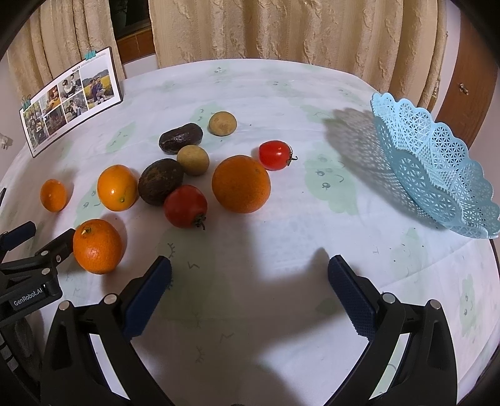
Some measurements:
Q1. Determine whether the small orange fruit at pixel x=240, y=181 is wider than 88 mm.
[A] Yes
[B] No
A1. [B] No

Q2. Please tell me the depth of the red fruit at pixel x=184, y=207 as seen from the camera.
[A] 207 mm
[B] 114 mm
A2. [B] 114 mm

